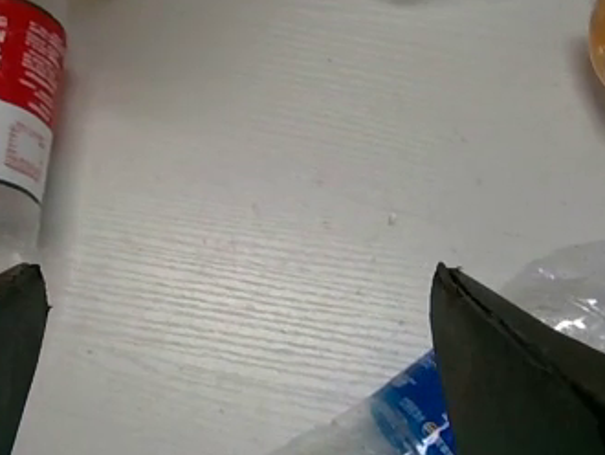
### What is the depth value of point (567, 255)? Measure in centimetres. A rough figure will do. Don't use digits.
Twenty-nine centimetres.

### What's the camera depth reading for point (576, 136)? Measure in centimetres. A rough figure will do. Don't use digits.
Thirty-six centimetres.

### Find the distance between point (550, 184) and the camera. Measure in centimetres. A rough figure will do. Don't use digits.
Thirty-five centimetres.

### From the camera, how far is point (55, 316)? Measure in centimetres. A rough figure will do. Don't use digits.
Thirty-two centimetres.

